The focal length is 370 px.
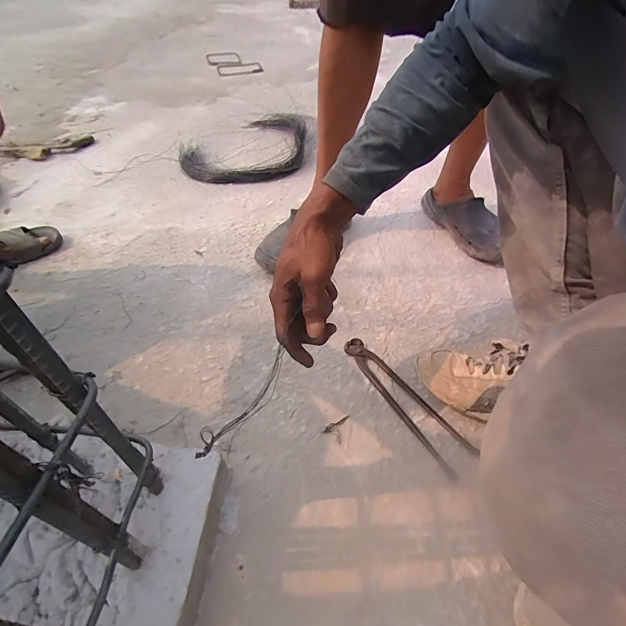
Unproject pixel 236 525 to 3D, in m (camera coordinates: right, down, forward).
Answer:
(-0.090, 0.250, 0.436)

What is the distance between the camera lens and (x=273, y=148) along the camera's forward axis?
1157 mm

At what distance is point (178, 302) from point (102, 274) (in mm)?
206

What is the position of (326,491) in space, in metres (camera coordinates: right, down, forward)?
(0.017, 0.222, 0.461)

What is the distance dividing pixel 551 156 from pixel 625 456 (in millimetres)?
388

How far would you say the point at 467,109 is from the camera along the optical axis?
0.379 metres

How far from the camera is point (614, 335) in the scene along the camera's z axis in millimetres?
113

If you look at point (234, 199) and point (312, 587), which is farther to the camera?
point (234, 199)

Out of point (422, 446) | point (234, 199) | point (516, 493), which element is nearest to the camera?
point (516, 493)

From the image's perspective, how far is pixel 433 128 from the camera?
14.79 inches

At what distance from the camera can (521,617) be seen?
0.350m

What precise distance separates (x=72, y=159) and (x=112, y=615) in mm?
1330

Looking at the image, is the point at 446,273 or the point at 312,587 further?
the point at 446,273

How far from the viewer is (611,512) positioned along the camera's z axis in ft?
0.324

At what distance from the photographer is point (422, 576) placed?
400 mm

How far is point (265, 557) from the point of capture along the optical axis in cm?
41.5

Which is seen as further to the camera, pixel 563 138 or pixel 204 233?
pixel 204 233

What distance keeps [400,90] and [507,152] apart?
152mm

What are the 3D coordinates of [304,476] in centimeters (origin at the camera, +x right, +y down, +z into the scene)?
(-1.1, 20.9, 47.6)

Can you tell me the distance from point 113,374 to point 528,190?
25.04 inches

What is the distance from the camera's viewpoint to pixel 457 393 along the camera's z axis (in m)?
0.491

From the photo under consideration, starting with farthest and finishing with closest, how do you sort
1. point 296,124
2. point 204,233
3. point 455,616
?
point 296,124 > point 204,233 > point 455,616

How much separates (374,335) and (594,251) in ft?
1.073
